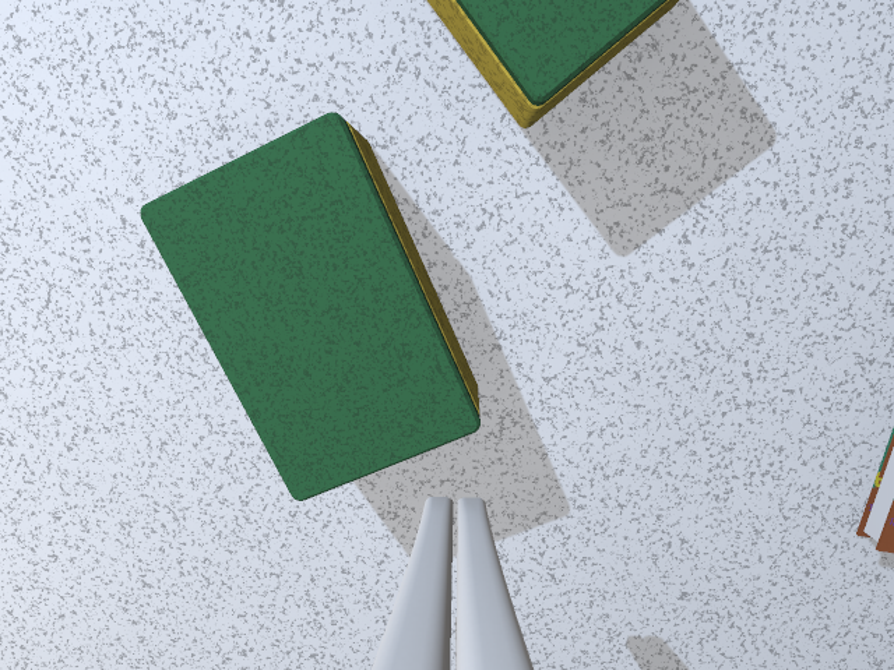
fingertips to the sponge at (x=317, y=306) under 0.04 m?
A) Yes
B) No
B
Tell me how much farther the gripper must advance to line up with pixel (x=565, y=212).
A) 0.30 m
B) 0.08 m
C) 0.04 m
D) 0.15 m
B
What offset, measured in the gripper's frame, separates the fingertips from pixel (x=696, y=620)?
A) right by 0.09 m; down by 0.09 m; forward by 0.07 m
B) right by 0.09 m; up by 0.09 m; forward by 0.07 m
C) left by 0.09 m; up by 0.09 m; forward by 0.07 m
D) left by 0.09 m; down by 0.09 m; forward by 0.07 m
A
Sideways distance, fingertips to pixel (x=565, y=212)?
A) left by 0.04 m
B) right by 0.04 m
B
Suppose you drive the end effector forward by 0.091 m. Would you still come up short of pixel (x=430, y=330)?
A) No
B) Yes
A
